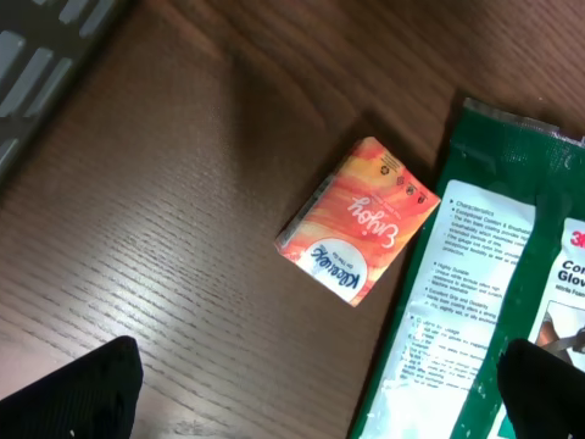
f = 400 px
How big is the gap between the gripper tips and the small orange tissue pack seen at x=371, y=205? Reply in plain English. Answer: The separation between the fingertips and the small orange tissue pack seen at x=371, y=205 measures 11.7 cm.
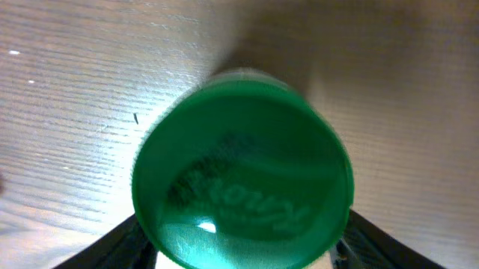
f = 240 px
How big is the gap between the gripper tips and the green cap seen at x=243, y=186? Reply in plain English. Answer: The separation between the fingertips and the green cap seen at x=243, y=186 measures 3.2 cm.
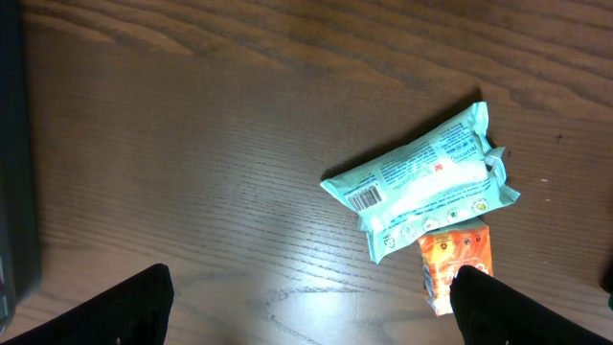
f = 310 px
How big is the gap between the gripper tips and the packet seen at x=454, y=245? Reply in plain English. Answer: The separation between the fingertips and the packet seen at x=454, y=245 measures 18.0 cm.
